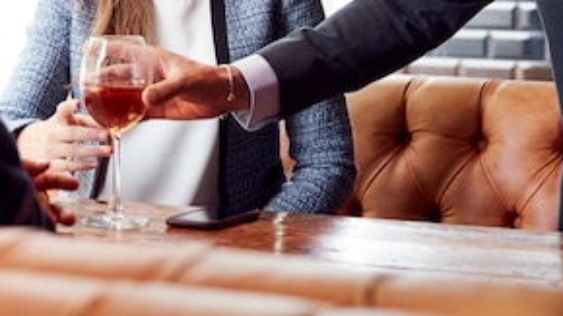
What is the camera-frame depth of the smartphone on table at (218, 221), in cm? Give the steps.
Edges: (166, 219), (258, 219)
True size across the view ≈ 12.5 cm
Size in pixels = 258 - 166 = 92 px
Focal length ≈ 1560 px
Distance = focal length × true size / size in pixels = 1560 × 12.5 / 92 = 212.0 cm
